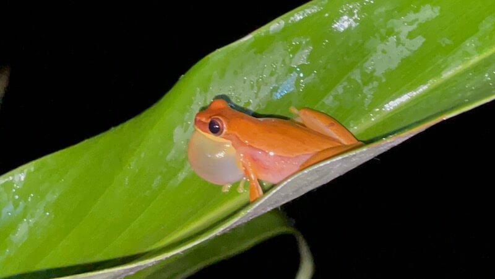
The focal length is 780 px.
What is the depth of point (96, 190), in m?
0.103
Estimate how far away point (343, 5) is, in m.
0.100
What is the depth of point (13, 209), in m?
0.101
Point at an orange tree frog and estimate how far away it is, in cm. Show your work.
Pixel: (262, 145)
Endpoints: (187, 150), (359, 141)
Size in pixels = sqrt((359 - 187)^2 + (150 - 141)^2) = 172 px
Actual size: about 2.5 cm
Depth = focal length * actual size / size in pixels = 780 * 2.5 / 172 = 11.3 cm
